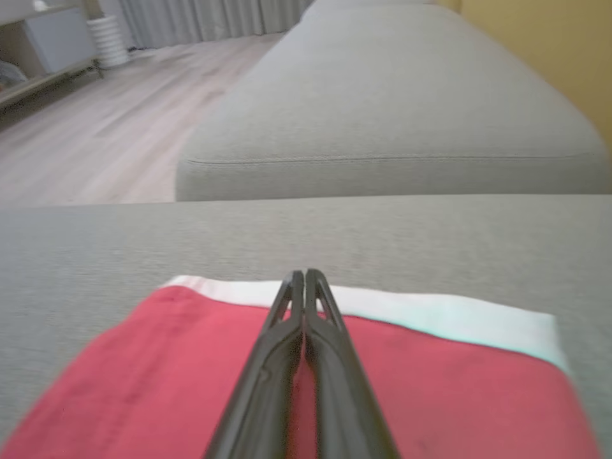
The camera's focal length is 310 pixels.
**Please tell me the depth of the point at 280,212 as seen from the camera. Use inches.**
Around 9.1 inches.

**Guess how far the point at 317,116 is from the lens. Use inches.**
Approximately 16.3 inches.

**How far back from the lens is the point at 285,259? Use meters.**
It's about 0.186 meters away.

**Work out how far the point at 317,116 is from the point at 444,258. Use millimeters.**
Close to 296 millimeters.

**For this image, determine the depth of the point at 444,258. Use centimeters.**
17.4 centimeters or so.

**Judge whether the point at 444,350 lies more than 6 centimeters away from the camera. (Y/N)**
Y

